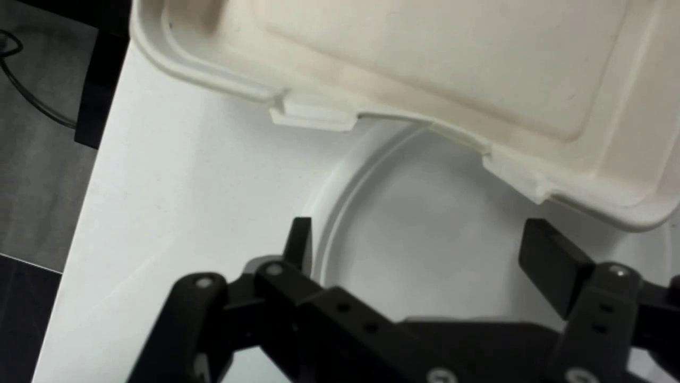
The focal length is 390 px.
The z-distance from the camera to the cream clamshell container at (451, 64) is 19.0cm.
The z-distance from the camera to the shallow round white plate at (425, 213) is 21.2cm.
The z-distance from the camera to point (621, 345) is 8.0cm.
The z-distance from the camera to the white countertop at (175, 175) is 19.9cm.
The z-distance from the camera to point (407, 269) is 21.9cm.
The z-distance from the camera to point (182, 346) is 8.5cm.
